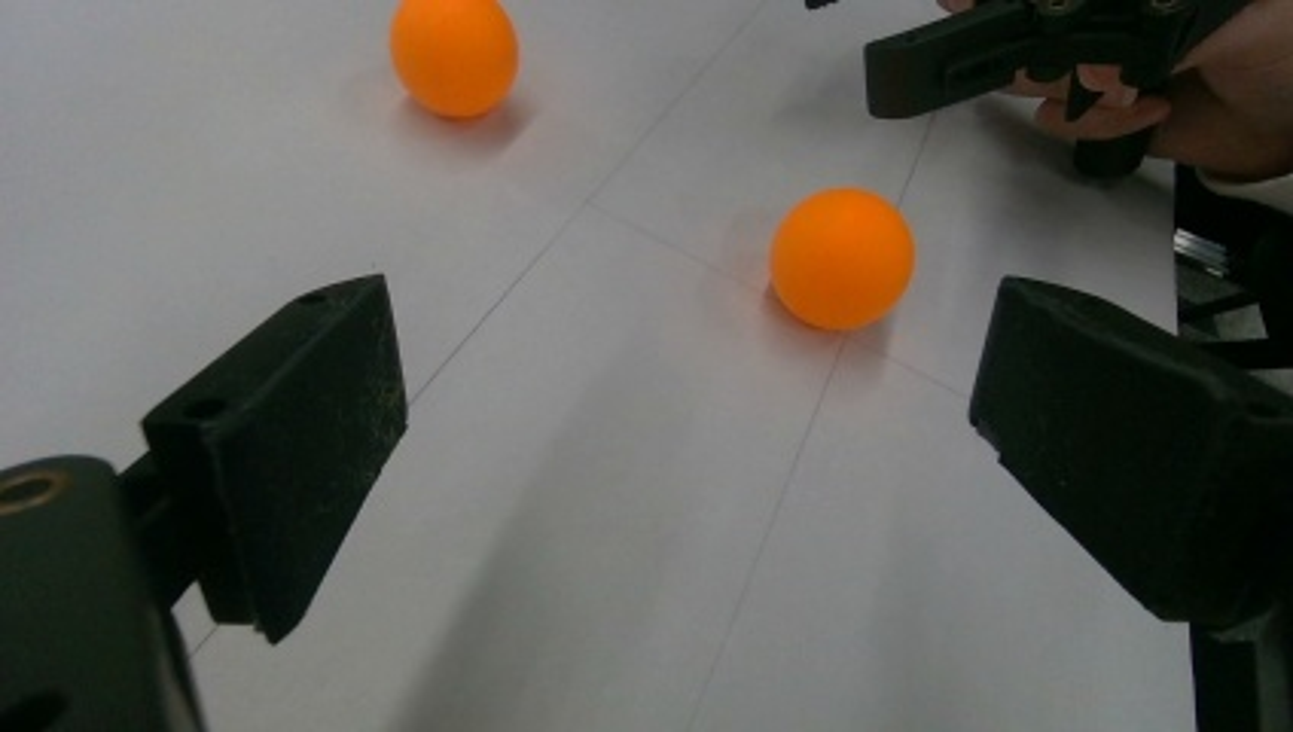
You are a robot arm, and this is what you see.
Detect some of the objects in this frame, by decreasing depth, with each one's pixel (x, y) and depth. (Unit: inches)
orange ball: [458, 59], 7.8 in
orange ball: [843, 257], 6.9 in

